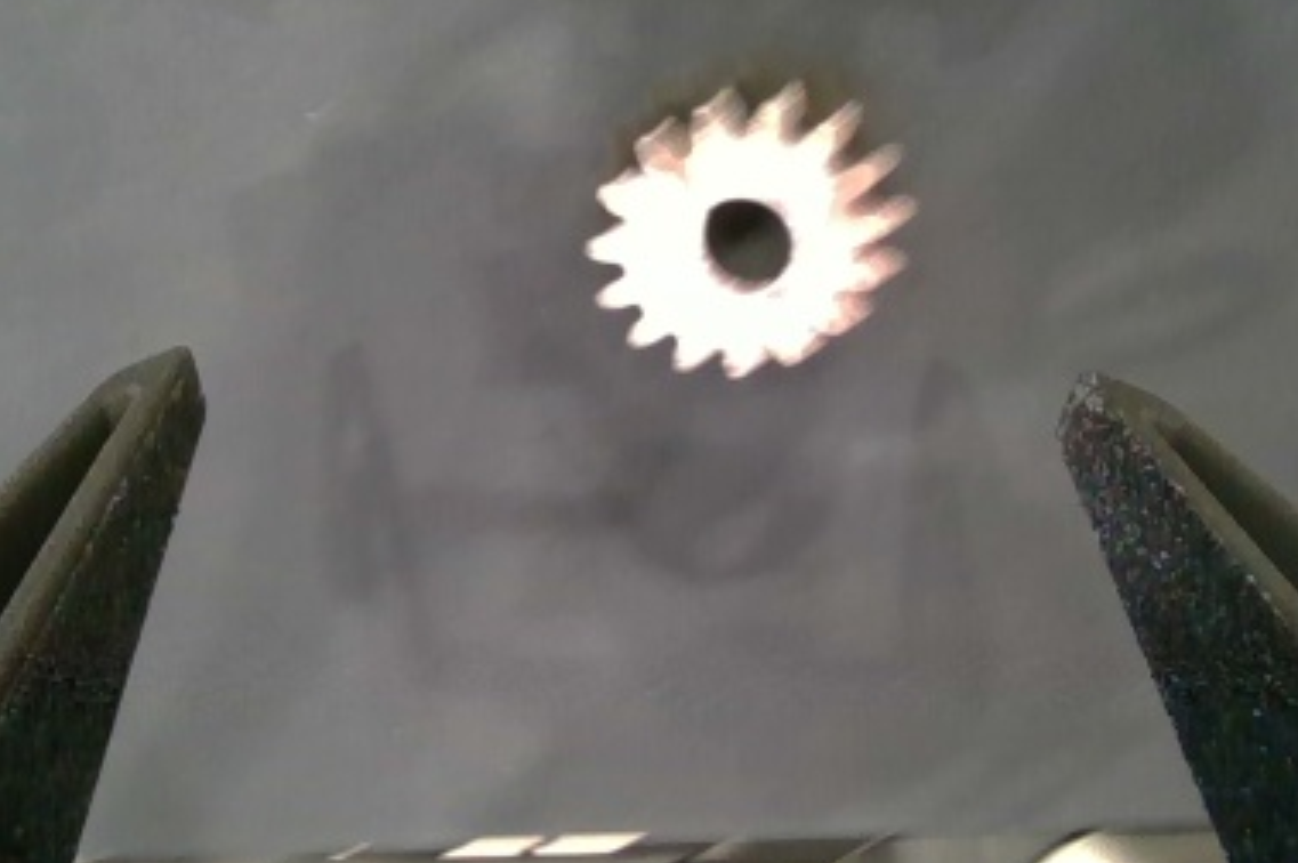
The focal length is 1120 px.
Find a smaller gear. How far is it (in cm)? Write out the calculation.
Pixel: (741, 241)
Edges: (630, 307), (867, 155)
Span in the image = sqrt((867 - 630)^2 + (307 - 155)^2) = 282 px
True span: about 3.8 cm
Distance from the camera = focal length * true span / span in the image = 1120 * 3.8 / 282 = 15.1 cm
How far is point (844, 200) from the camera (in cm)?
15.1
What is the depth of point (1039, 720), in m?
0.242
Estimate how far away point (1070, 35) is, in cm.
16.1
